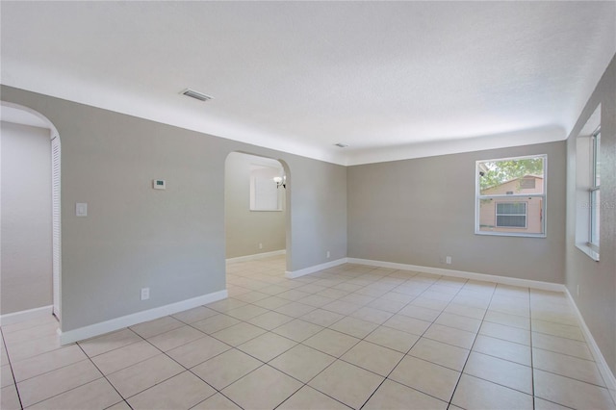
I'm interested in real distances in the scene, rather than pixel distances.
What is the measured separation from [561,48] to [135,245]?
4.21 m

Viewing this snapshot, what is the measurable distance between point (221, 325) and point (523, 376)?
2709mm

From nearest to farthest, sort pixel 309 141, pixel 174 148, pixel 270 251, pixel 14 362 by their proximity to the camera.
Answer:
pixel 14 362, pixel 174 148, pixel 309 141, pixel 270 251

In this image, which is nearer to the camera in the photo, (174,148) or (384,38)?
(384,38)

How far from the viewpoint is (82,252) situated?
2.76 m

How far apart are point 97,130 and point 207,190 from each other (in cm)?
134

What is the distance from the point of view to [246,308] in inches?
143

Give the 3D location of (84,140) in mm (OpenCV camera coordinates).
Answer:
(-2175, -622, 2781)

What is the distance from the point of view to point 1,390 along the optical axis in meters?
2.00

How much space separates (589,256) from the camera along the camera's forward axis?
2.67 metres

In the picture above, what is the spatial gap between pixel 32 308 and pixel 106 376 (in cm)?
205

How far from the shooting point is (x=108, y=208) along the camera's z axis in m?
2.93

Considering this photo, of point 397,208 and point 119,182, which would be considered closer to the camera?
point 119,182

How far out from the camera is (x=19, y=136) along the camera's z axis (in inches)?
128

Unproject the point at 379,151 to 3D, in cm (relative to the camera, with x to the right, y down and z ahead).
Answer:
(149, -111, 593)

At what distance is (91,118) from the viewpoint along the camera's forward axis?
9.30ft

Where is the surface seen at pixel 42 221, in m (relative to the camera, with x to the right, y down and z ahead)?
(-3.16, 0.20, 3.41)

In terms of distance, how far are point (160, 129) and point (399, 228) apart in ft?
14.9

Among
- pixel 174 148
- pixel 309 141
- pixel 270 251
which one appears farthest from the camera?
pixel 270 251

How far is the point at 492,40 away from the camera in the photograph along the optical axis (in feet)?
6.62

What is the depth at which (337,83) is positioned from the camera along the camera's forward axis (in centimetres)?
273

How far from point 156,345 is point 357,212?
4.66 metres

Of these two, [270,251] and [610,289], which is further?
[270,251]
